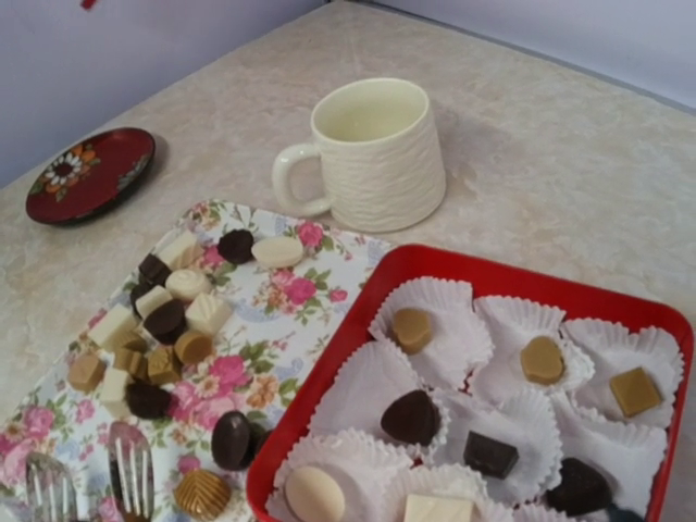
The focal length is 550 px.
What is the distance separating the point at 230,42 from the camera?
784 millimetres

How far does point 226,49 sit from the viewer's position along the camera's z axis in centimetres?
78.6

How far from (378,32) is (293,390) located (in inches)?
20.31

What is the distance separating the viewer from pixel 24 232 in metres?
0.56

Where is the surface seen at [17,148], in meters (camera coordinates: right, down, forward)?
(-0.427, -0.149, 0.659)

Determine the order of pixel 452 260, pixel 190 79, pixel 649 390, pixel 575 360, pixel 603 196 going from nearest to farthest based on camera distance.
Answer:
pixel 649 390
pixel 575 360
pixel 452 260
pixel 603 196
pixel 190 79

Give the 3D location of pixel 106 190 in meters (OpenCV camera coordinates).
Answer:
(-0.252, -0.075, 0.561)

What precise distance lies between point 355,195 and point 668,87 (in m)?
0.35

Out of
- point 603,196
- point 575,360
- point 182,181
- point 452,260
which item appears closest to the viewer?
point 575,360

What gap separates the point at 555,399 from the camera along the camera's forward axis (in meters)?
0.28

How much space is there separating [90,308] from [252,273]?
0.15 m

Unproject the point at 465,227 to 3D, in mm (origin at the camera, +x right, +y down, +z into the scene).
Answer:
(95, -26, 420)

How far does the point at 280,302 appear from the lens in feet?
1.32

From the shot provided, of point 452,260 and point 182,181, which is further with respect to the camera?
point 182,181

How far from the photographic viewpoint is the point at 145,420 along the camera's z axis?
1.165 ft

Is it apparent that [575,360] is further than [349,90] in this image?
No

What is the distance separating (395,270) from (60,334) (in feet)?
0.95

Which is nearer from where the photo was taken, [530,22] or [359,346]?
[359,346]

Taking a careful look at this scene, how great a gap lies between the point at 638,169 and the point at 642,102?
4.12 inches

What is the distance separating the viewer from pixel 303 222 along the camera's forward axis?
0.44m

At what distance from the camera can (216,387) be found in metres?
0.36

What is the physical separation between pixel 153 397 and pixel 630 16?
0.54m

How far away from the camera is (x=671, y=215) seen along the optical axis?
383mm
